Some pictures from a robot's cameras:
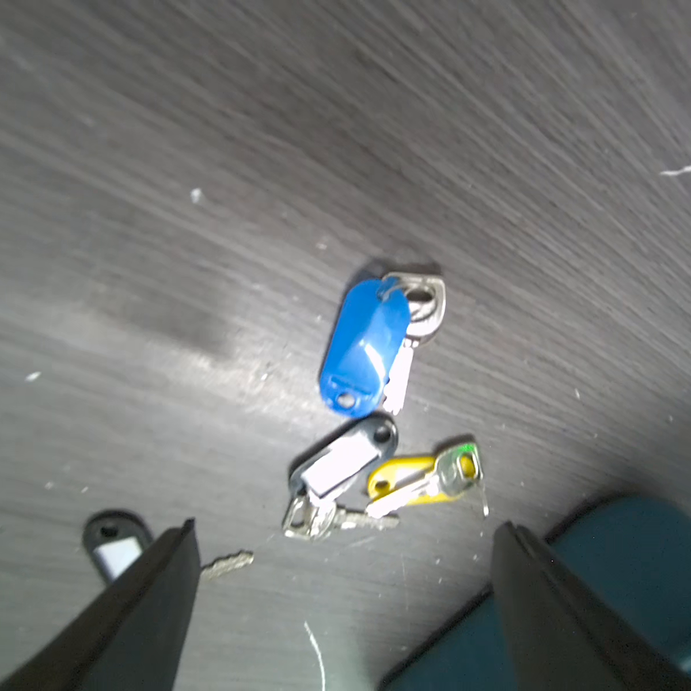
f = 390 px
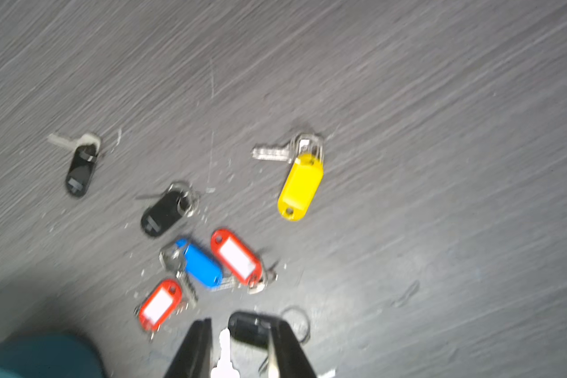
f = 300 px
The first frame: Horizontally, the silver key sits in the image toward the right.
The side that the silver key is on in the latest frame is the left.
